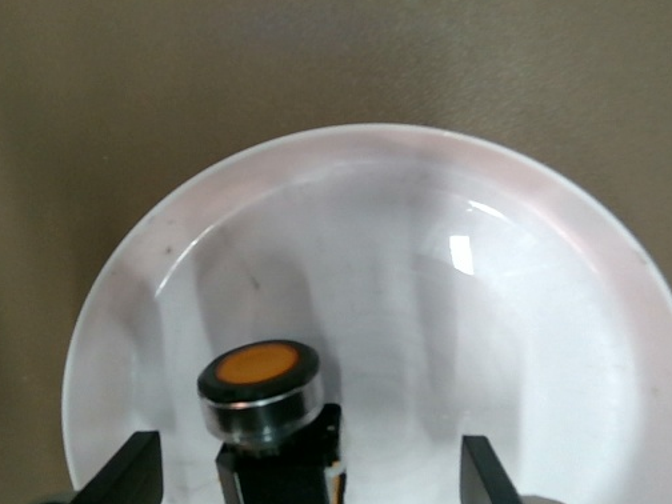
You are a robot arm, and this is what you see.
The orange switch seen at <268, 452> to the pink plate seen at <520, 284>, how far?

8.6 centimetres.

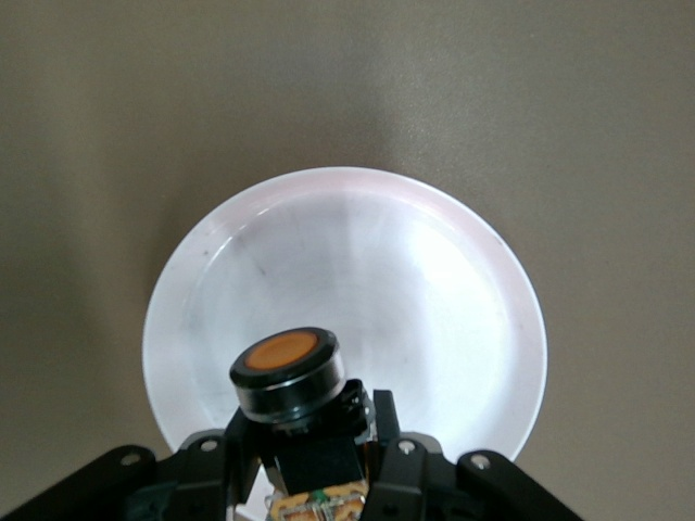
The point at <674, 80> to the orange switch seen at <290, 375>, how far?

20.0 centimetres.

